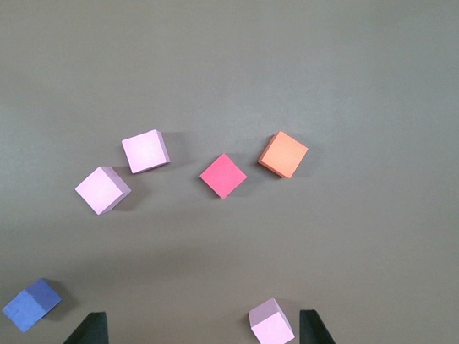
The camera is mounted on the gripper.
Input: Reading the image from right to left, which do you come to first, the light blue block at pixel x=35, y=301 or the pink foam cube at pixel x=270, y=324?
Output: The pink foam cube.
Input: To stop the pink foam cube at pixel x=270, y=324 from being pushed sideways into the pink block at pixel x=102, y=189, which side of the pink foam cube at pixel x=270, y=324 should a stopper go on, right or left, as the camera sees it?
Output: Left.
